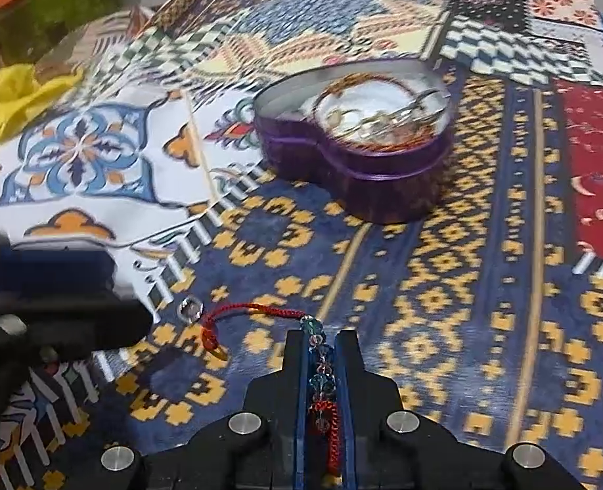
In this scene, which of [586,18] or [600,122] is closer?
[600,122]

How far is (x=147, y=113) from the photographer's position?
0.24 meters

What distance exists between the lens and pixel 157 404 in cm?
12.4

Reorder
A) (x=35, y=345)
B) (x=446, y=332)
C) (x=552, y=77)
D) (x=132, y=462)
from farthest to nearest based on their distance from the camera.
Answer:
(x=552, y=77) → (x=446, y=332) → (x=35, y=345) → (x=132, y=462)

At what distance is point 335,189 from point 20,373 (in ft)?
0.46

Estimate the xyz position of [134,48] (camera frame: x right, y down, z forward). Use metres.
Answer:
(-0.218, -0.254, 0.450)

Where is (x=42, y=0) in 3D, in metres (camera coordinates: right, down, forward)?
(-0.989, -0.921, 1.094)

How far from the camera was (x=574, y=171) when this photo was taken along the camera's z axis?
6.65 inches

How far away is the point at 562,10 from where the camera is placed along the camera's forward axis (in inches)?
18.53

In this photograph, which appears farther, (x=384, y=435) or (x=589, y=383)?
(x=589, y=383)

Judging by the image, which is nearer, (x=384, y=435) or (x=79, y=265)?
(x=384, y=435)

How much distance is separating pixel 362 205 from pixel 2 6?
171.1 centimetres

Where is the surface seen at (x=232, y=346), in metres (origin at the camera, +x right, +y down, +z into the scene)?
(-0.024, 0.035, 0.138)

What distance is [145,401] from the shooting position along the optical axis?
0.12 metres

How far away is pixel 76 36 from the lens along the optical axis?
3.208 feet

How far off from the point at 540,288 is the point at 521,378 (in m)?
0.04

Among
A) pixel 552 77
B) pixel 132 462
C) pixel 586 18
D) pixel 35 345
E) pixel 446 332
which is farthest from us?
pixel 586 18

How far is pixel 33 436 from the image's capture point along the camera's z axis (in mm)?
106

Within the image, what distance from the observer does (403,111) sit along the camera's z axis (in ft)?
0.59

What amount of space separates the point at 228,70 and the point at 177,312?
202 mm

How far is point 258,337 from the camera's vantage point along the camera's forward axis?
0.14 meters

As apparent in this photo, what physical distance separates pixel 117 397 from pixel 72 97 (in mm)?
369

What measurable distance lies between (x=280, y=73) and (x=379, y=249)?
0.532ft
